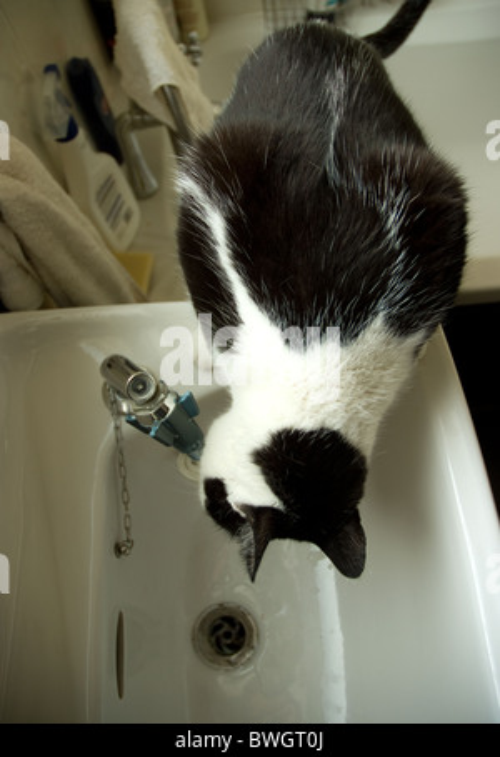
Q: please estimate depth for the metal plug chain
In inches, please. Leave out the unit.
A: 17.4
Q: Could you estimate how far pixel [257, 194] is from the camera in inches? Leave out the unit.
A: 17.2
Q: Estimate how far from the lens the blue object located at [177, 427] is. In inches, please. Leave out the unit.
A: 16.5
